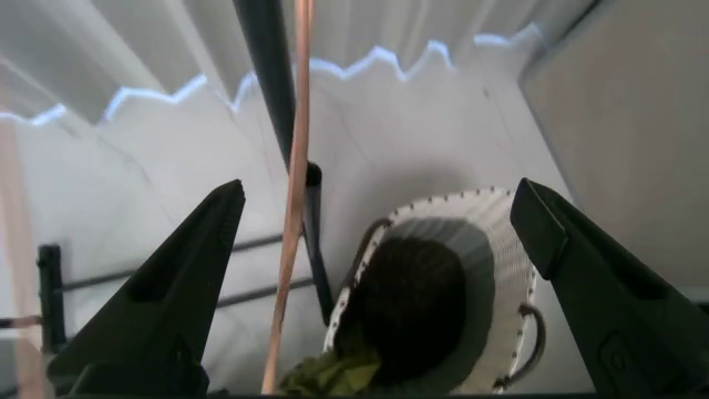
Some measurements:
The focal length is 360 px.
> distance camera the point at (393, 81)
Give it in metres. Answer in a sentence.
Relative to the camera, the point at (393, 81) sits at a depth of 1.217 metres.
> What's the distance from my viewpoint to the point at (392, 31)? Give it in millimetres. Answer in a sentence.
The camera is separated from the point at (392, 31) by 1101 millimetres.
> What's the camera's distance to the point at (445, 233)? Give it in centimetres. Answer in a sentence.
Looking through the camera, the point at (445, 233) is about 88.4 centimetres away.
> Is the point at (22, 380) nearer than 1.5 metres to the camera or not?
yep
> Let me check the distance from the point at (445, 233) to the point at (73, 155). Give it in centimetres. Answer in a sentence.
As the crow flies, the point at (445, 233) to the point at (73, 155) is 110.2 centimetres.
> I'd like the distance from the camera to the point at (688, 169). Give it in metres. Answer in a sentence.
The distance from the camera to the point at (688, 169) is 0.850 metres.
